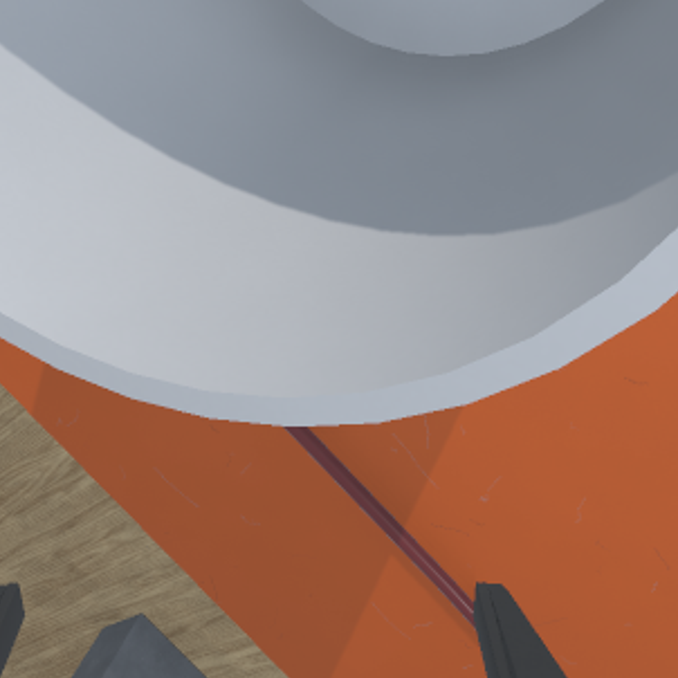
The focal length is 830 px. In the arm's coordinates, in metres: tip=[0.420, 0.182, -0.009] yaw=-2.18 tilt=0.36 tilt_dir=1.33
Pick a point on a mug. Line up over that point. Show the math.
Mug: pixel (299, 86)
Spot straight below the gripper: (395, 294)
Offset right in the image ≈ -0.009 m
Offset up in the image ≈ 0.058 m
Image right, in the arm's axes = (cos(yaw), sin(yaw)) = (cos(-2.18), sin(-2.18)) = (-0.572, -0.820)
Image up, in the arm's axes = (-sin(yaw), cos(yaw)) = (0.820, -0.572)
Move = offset right × image right + offset up × image up = -0.009 × (-0.572, -0.820) + 0.058 × (0.820, -0.572) = (0.053, -0.026) m
New position = tip + move = (0.420, 0.182) + (0.053, -0.026) = (0.473, 0.156) m
Distance to move = √(0.053² + (-0.026)²) = 0.059 m
Lined up to begin with (within 0.02 m)? 0.059 ≥ 0.02, so no
